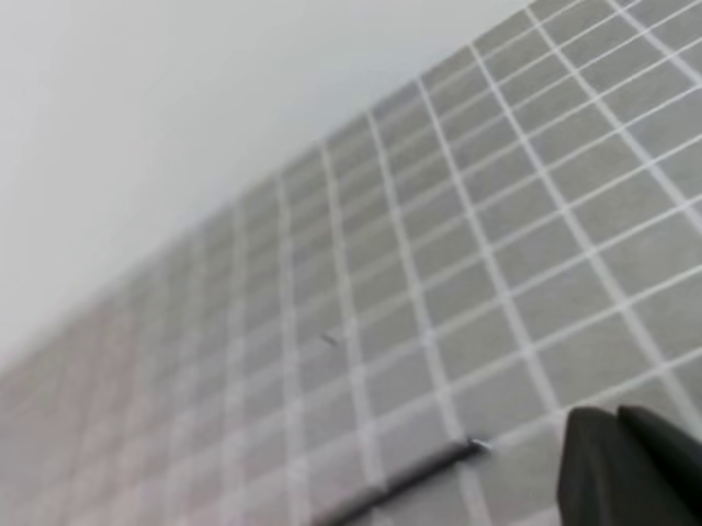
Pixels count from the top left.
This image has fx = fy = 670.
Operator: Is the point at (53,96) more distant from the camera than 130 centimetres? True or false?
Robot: False.
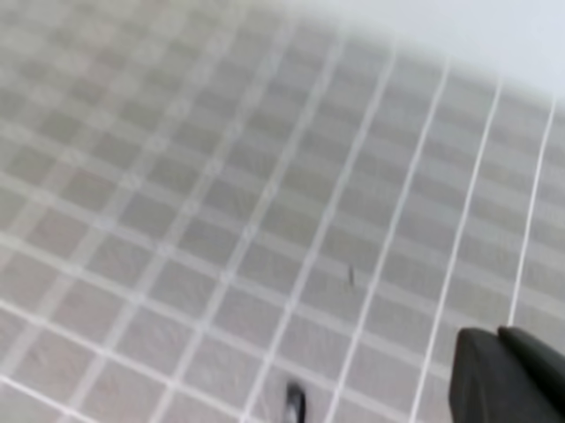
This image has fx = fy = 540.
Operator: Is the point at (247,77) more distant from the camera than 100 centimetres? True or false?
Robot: False.
